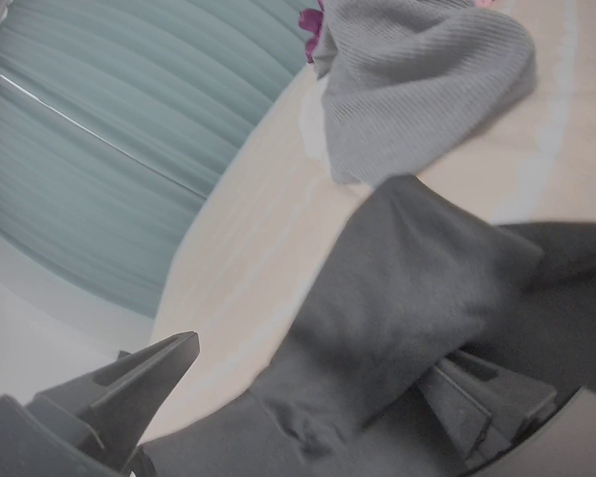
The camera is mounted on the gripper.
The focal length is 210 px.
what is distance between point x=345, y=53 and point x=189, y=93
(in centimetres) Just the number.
133.9
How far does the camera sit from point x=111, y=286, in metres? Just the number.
1.661
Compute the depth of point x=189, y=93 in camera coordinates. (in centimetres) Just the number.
98.6
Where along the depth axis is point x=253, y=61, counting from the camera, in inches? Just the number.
38.5
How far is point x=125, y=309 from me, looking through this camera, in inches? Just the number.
72.6
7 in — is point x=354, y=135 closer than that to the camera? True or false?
True.
